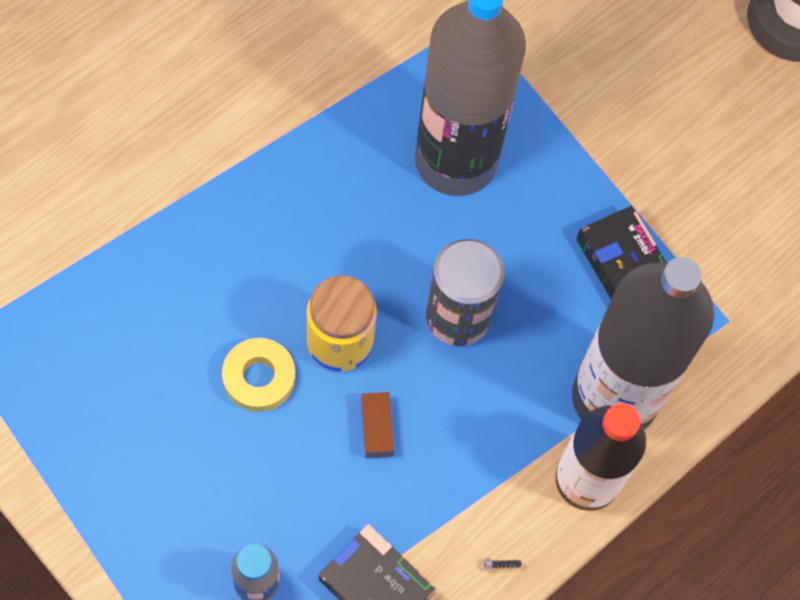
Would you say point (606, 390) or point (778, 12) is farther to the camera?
point (778, 12)

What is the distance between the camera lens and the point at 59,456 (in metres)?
1.550

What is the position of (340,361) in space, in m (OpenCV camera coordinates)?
(-0.057, 0.059, 1.564)

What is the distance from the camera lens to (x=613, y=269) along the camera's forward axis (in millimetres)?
1623

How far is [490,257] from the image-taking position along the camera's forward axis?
1518mm

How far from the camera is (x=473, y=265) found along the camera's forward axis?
151.4cm

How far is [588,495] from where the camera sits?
4.952ft

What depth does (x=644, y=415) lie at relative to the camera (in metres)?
1.525

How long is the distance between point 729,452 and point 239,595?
100.0 cm

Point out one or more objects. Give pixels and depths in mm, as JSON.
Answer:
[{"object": "jar", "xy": [341, 323], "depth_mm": 1506}, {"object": "bolt", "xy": [501, 564], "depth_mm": 1525}]

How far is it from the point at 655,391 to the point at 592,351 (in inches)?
2.74

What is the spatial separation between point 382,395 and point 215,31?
1.485 ft

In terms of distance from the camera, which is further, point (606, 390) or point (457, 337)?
point (457, 337)

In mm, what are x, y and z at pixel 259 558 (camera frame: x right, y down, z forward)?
(-125, 229, 1435)

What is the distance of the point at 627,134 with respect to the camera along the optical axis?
1.714 meters

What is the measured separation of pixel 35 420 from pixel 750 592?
1.094 meters

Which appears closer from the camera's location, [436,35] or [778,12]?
[436,35]

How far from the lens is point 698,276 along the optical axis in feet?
4.313
